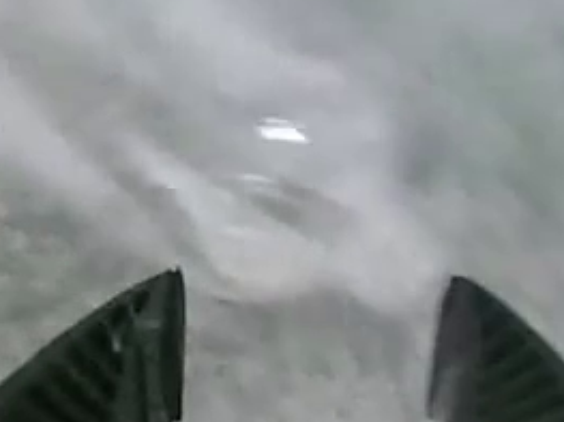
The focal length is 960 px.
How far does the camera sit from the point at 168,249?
0.566ft

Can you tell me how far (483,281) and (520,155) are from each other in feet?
0.091

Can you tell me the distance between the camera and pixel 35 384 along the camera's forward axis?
0.105m

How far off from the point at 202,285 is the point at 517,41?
0.071 meters

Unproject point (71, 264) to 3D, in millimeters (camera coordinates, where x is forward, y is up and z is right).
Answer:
(170, -9, -37)

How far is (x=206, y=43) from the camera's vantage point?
155 millimetres

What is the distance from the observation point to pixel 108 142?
160mm

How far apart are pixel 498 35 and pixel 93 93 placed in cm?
6.9

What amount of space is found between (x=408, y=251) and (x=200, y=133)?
4.7 centimetres

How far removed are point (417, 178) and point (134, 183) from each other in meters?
0.051

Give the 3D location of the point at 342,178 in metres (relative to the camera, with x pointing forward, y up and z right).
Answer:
(0.172, 0.006, 0.011)

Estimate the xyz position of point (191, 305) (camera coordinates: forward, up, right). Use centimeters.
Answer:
(17.9, -1.7, -1.7)

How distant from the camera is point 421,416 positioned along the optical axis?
20.4cm

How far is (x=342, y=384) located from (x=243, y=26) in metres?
0.079

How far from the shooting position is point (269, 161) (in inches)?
6.60

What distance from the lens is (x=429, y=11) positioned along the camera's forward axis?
0.159 meters

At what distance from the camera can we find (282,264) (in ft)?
0.587

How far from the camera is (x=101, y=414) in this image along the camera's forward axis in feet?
0.342
